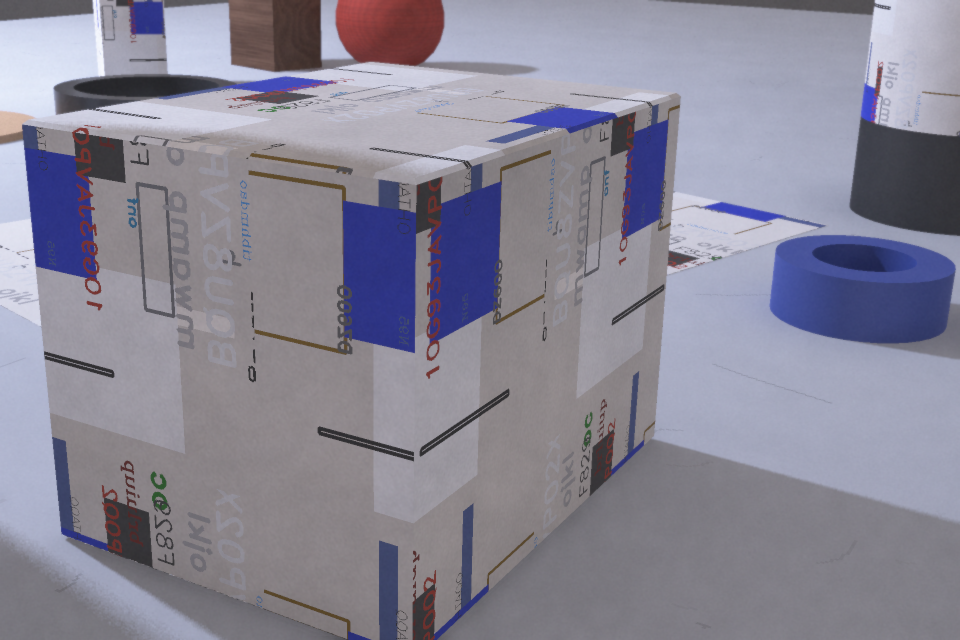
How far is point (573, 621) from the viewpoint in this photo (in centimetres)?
22.0

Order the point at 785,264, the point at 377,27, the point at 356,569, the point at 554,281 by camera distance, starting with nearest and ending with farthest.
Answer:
1. the point at 356,569
2. the point at 554,281
3. the point at 785,264
4. the point at 377,27

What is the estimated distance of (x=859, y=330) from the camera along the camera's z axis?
365 millimetres

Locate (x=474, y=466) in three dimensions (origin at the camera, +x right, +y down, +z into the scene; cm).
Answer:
(-0.1, 2.6, 21.2)

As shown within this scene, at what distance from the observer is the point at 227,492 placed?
8.50 inches

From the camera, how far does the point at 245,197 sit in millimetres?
195

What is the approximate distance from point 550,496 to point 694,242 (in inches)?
9.59

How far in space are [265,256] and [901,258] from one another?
0.260m

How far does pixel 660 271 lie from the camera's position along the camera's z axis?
0.912 feet

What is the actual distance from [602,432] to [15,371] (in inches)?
6.46

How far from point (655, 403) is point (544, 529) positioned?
0.194ft

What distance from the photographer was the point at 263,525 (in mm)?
214

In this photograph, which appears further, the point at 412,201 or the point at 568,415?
the point at 568,415

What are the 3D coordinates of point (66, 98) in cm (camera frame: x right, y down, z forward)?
(-21.1, -11.3, 62.1)

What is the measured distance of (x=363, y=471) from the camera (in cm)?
19.9

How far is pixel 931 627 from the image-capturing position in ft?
0.724

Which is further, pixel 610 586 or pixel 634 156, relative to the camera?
pixel 634 156

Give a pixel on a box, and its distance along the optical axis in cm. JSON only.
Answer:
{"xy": [350, 328], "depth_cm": 19.2}
